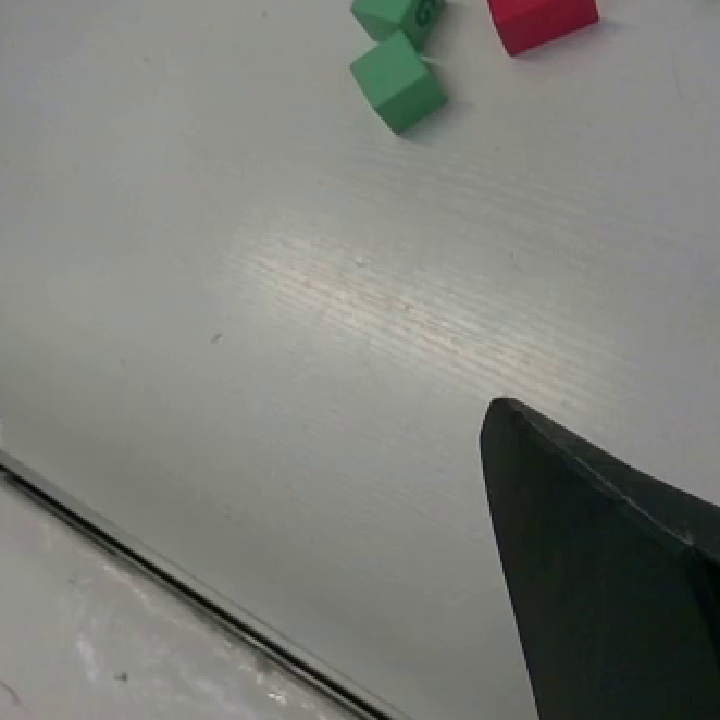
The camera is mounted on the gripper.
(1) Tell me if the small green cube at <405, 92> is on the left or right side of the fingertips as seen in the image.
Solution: right
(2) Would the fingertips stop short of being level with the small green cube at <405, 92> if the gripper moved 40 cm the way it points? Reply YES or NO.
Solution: NO
